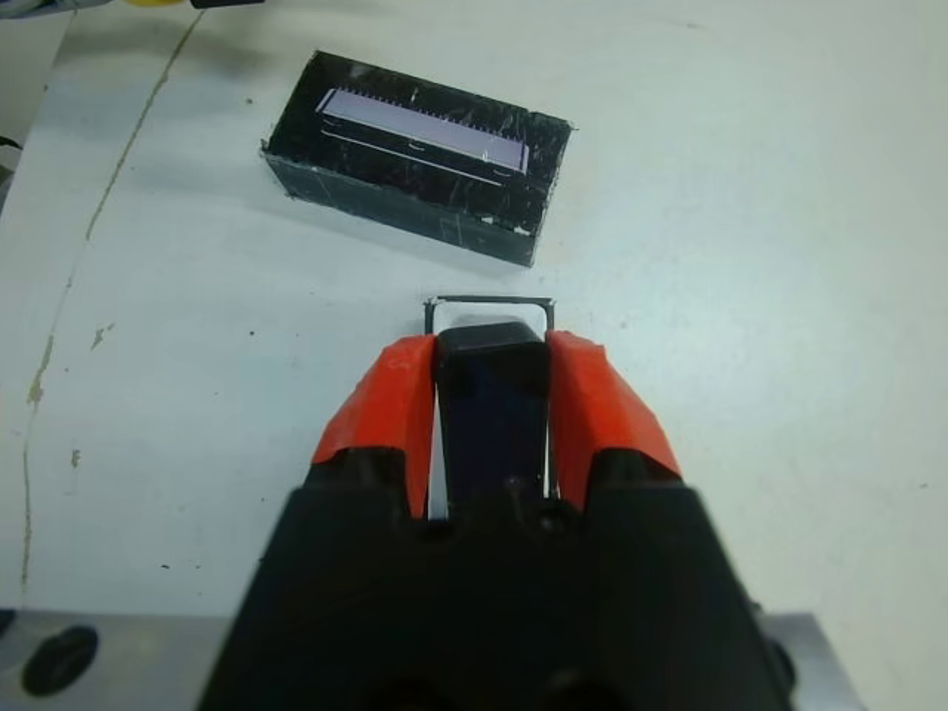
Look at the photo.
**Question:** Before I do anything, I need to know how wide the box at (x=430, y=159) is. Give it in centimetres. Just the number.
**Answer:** 5.7

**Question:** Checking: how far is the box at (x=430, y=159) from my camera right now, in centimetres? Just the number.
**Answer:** 17.0

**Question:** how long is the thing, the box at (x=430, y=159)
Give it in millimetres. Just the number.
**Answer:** 107

